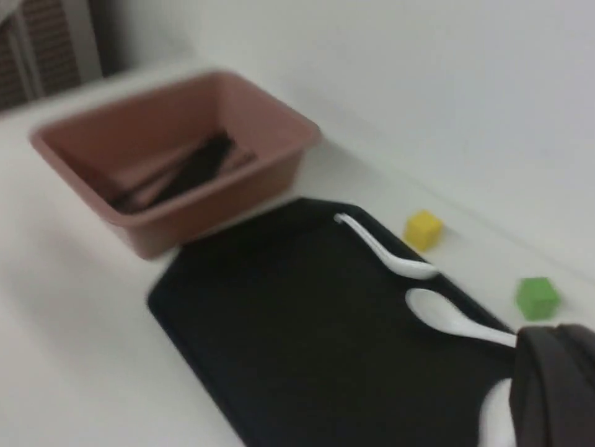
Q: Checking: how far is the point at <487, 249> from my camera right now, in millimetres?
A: Maybe 711 mm.
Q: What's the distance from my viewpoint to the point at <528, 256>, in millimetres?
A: The camera is 704 mm from the point at <528, 256>.
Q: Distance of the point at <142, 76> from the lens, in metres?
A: 1.032 m or so.
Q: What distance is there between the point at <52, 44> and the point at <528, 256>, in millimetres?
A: Straight line: 1017 mm.
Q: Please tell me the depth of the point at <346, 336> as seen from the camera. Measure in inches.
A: About 23.5 in.
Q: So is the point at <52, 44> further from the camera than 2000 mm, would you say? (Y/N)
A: N
